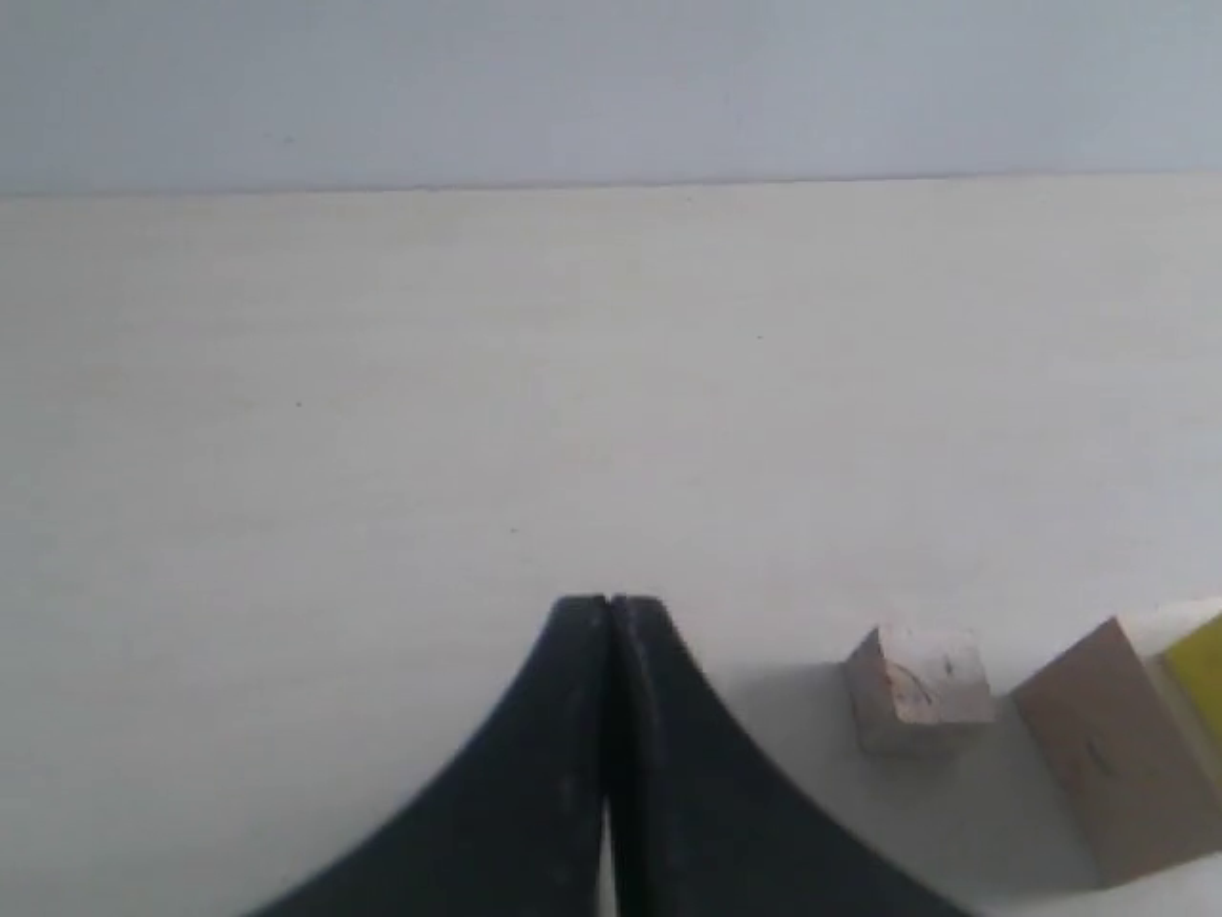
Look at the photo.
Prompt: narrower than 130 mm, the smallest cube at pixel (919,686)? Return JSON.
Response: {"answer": true}

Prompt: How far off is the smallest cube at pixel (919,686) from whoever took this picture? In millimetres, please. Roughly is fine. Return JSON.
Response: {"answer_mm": 359}

